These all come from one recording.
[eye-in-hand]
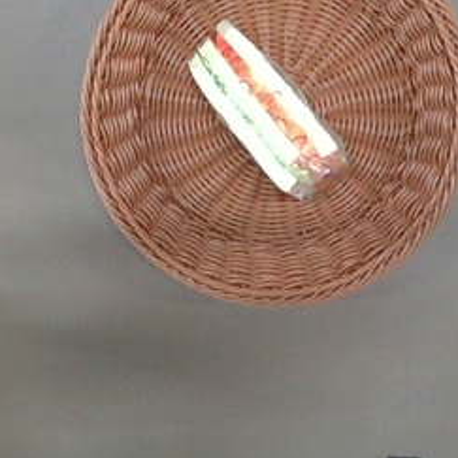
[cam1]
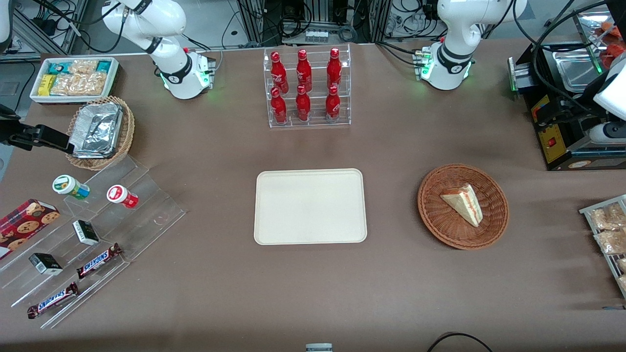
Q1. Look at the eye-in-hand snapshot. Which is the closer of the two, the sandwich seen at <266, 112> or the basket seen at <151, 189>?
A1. the sandwich

